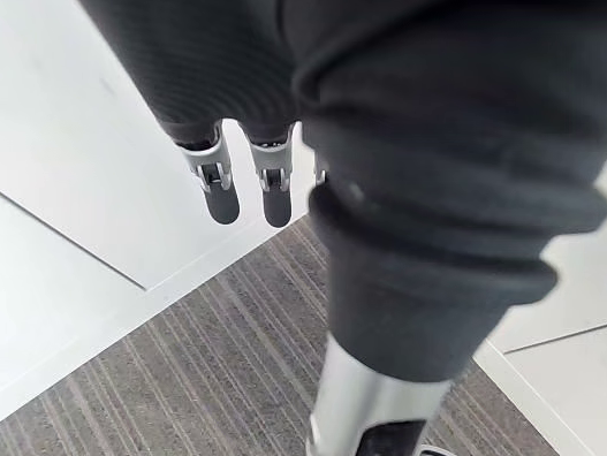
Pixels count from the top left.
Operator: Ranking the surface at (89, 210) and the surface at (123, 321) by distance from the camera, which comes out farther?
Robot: The surface at (123, 321).
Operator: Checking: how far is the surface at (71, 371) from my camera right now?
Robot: 61.5 centimeters.
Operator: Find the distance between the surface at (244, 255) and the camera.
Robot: 67.5 centimeters.
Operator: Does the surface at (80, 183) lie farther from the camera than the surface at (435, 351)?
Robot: Yes.
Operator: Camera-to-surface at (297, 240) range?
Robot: 67.6 centimeters.
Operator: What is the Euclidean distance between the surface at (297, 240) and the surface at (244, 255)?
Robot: 10.5 centimeters.
